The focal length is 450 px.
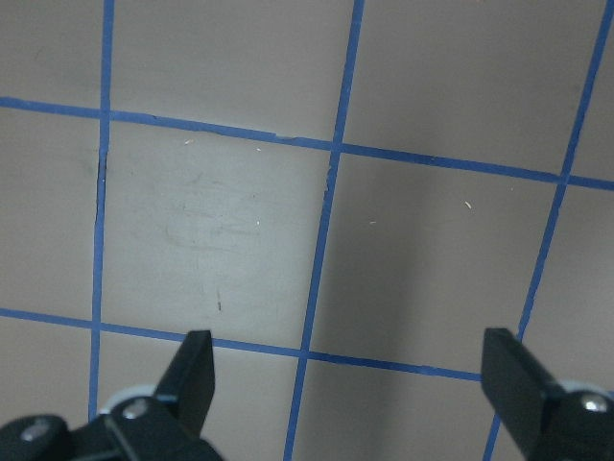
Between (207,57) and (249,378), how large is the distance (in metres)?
0.36

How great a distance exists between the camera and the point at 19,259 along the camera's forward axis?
496mm

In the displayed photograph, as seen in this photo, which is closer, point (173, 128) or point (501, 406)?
point (501, 406)

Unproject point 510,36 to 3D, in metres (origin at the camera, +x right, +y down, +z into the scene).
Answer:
(0.191, -0.189, 0.437)

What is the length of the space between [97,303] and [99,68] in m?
0.25

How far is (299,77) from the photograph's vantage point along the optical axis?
0.45 metres

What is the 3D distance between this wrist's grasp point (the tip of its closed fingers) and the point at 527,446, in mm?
65

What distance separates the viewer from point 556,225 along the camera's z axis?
0.48 meters

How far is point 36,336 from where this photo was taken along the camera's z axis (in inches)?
20.37

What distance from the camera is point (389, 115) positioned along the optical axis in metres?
0.46

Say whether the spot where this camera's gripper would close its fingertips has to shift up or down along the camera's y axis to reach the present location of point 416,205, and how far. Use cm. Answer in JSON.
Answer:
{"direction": "up", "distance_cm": 6.4}

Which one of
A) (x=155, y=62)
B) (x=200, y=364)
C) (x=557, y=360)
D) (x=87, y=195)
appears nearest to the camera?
(x=200, y=364)

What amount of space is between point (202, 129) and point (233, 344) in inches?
9.55

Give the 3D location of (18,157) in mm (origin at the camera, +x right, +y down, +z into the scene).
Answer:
(-312, -75, 470)

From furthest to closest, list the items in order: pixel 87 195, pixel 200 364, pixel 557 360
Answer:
1. pixel 557 360
2. pixel 87 195
3. pixel 200 364

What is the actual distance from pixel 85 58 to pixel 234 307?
0.983 feet

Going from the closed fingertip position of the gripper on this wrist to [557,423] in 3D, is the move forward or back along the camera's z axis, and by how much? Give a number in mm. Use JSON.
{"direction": "back", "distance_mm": 62}

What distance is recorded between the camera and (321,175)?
0.47 m

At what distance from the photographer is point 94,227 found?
1.596 feet

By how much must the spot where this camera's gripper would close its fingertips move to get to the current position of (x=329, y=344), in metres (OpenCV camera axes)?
(0.005, 0.093, 0.355)

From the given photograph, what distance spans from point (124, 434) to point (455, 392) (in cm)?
50.5

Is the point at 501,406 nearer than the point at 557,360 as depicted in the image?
Yes

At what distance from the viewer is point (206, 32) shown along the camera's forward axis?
44.0 centimetres

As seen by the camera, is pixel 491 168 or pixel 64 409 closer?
pixel 491 168

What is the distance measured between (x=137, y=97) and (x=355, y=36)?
227 millimetres

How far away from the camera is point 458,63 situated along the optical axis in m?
0.44

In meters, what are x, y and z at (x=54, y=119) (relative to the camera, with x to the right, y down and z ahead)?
(-0.269, -0.113, 0.461)
